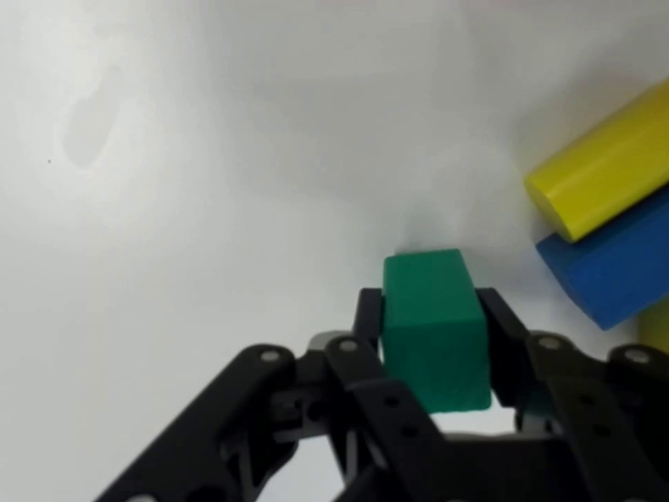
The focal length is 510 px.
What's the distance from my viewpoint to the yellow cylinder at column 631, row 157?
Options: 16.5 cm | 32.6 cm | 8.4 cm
16.5 cm
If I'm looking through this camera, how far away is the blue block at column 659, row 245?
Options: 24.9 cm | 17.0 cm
17.0 cm
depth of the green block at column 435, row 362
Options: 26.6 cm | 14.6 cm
14.6 cm
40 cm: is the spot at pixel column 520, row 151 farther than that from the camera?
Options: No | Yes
No
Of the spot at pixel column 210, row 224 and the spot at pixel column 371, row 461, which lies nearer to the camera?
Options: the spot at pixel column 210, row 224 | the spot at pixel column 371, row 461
the spot at pixel column 371, row 461
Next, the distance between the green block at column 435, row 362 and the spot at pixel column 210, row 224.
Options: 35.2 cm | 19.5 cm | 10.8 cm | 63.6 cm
10.8 cm
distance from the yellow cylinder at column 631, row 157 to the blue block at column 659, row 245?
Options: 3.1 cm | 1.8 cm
3.1 cm
